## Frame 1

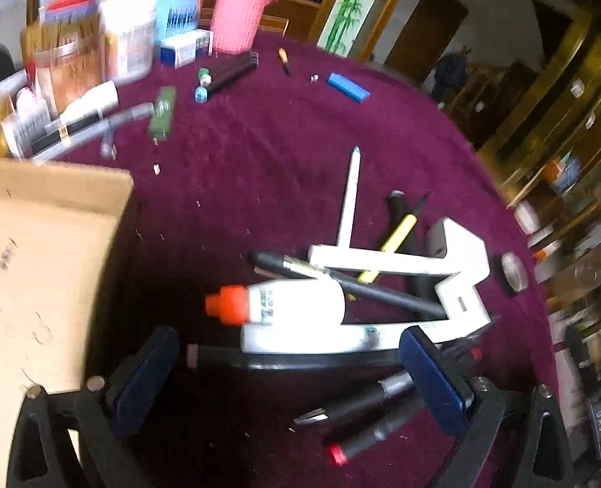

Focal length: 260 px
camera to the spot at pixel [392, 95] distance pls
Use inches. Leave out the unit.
17.3

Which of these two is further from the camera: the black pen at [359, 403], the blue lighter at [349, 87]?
blue lighter

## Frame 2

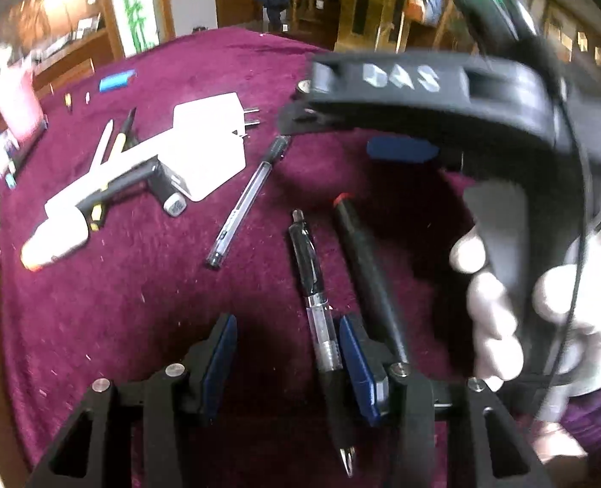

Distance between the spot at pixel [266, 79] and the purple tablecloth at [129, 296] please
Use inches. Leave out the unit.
10.8

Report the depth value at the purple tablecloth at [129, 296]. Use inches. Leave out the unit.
4.7

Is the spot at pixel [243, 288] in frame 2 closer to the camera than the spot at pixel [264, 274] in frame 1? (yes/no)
yes

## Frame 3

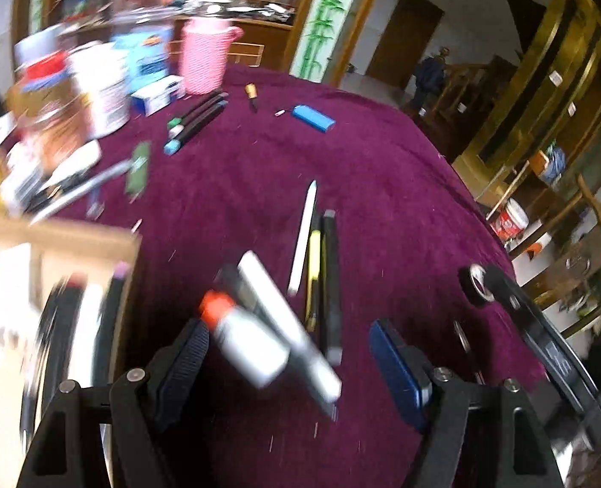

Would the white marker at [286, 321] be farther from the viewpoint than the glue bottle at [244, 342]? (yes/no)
yes

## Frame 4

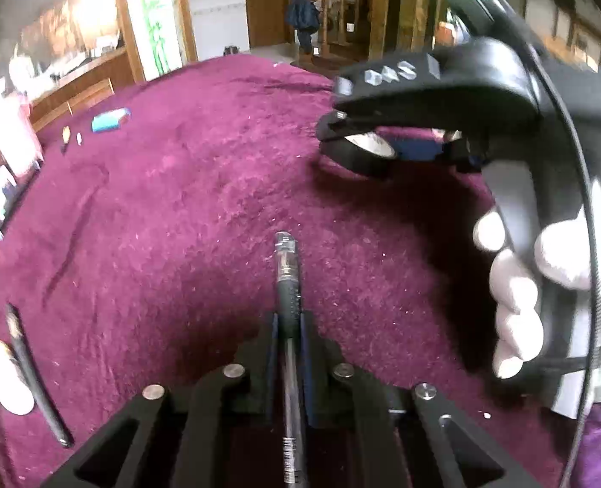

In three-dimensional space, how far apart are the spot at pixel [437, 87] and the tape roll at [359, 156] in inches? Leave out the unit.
3.7

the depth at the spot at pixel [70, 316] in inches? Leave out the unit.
4.7

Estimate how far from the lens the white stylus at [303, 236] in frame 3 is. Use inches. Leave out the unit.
9.5

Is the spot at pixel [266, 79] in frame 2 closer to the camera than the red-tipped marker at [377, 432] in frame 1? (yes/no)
no

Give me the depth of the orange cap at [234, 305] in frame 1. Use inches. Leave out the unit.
4.8

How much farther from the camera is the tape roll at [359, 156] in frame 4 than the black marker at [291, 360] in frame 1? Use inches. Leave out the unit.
1.8

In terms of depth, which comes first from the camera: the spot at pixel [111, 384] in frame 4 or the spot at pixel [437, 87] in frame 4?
spot at pixel [437, 87] in frame 4

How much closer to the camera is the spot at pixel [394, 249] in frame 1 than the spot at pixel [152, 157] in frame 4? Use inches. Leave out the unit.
1.5

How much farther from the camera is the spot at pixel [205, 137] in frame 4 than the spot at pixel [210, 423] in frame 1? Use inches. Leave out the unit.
5.5

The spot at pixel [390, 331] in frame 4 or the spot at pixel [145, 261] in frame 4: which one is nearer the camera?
spot at pixel [390, 331] in frame 4

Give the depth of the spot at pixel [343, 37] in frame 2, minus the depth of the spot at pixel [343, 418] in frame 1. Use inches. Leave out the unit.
60.2

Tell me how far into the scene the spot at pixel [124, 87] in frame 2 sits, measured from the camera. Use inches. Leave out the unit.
11.1

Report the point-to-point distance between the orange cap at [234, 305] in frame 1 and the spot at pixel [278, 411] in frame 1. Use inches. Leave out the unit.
2.4

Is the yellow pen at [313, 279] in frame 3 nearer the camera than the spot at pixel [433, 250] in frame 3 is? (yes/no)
yes

